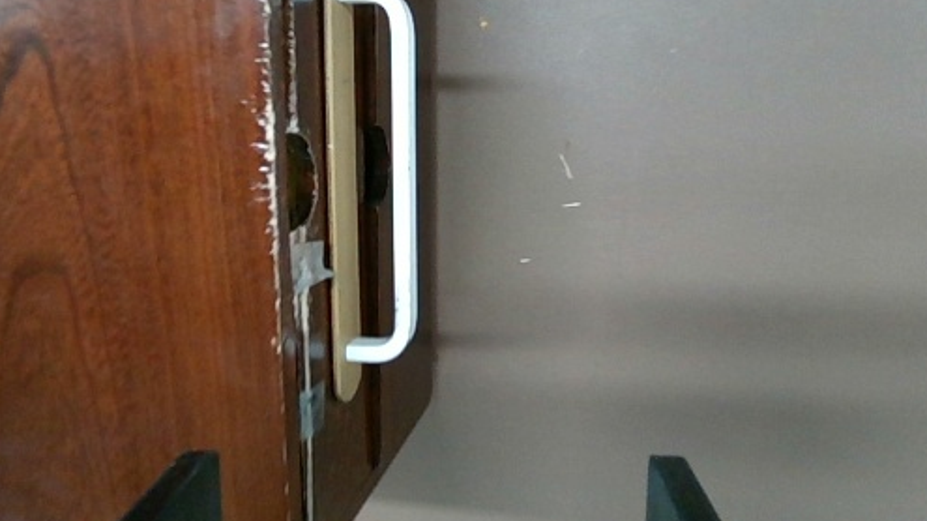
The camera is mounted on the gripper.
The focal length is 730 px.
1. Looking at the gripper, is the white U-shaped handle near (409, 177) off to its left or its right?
My answer: left.
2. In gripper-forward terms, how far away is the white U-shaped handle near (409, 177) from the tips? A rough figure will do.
Around 15 cm to go.
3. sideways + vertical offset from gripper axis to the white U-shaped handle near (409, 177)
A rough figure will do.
Shift 2 cm to the left and 6 cm up.
